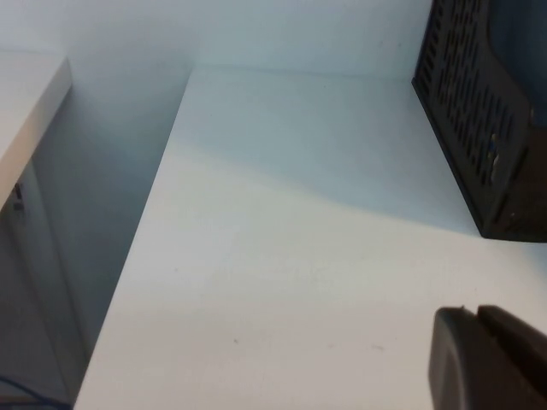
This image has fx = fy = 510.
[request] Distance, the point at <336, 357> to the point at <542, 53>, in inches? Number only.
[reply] 12.3
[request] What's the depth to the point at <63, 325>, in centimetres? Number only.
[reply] 76.0
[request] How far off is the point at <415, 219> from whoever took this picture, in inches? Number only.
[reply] 15.9
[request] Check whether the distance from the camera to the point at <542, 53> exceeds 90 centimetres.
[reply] no
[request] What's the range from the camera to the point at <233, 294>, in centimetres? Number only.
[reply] 32.7
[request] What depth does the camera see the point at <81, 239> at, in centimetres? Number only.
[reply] 74.6
